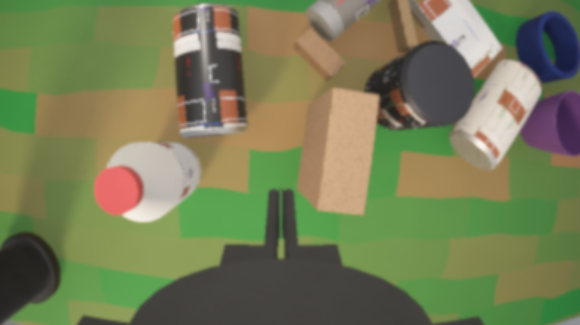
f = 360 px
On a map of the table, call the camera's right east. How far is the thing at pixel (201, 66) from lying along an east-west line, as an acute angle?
85 degrees
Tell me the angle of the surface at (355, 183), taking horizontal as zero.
0 degrees
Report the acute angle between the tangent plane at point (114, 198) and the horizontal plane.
0 degrees
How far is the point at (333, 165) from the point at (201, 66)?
14.5 cm
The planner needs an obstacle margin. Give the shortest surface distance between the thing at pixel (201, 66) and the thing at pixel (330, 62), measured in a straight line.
5.5 cm
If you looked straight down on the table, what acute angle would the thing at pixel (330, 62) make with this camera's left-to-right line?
45 degrees
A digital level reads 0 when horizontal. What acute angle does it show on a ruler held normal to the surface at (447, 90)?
90 degrees
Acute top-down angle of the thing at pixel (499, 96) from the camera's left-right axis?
48 degrees
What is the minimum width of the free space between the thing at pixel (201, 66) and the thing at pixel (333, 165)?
5.9 cm
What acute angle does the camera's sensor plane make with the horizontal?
6 degrees
